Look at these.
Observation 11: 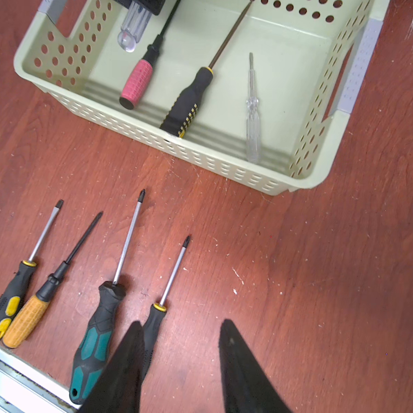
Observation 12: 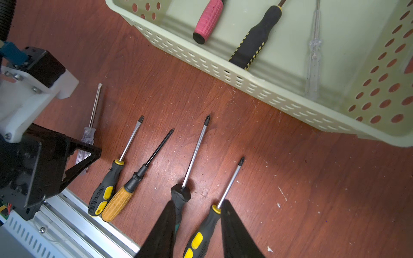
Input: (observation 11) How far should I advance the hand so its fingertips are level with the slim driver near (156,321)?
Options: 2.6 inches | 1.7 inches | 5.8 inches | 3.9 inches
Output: 3.9 inches
